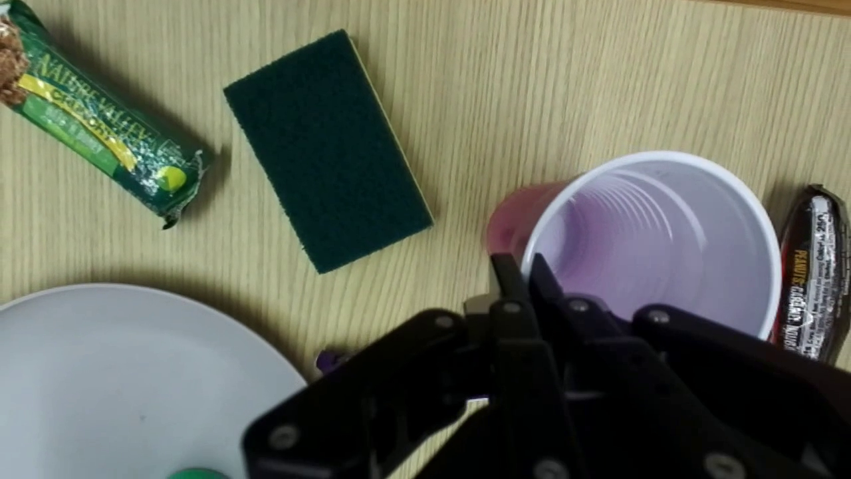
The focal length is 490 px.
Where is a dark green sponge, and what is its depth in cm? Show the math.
Location: (306, 107)
Edge pixels: (282, 57), (374, 251)
Size in pixels = √((374 - 282)² + (251 - 57)²) = 215 px
Actual size ≈ 10.9 cm
Distance from the camera = focal length × actual size / size in pixels = 490 × 10.9 / 215 = 24.8 cm
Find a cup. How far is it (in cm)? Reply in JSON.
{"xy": [648, 231], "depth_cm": 20.8}
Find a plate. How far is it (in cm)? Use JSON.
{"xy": [140, 378], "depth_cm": 29.3}
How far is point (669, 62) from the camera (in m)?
0.262
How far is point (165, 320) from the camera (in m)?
0.284
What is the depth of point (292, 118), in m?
0.250
